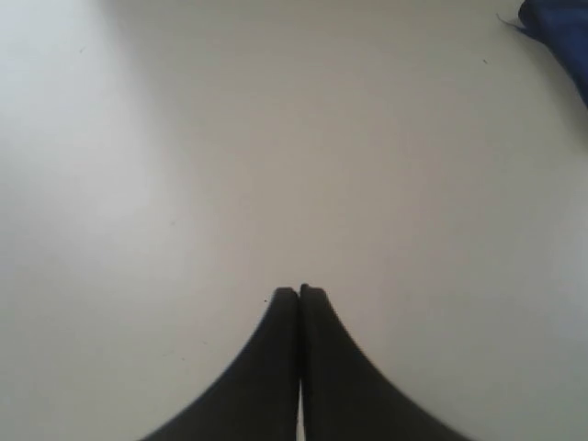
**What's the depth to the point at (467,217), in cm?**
26.9

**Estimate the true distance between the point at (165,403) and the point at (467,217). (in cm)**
19.1

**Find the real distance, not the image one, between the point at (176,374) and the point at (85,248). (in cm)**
10.4

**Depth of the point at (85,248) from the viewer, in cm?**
27.3

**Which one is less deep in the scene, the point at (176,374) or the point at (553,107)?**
point at (176,374)

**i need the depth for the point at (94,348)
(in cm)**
22.9

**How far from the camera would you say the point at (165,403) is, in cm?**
20.8

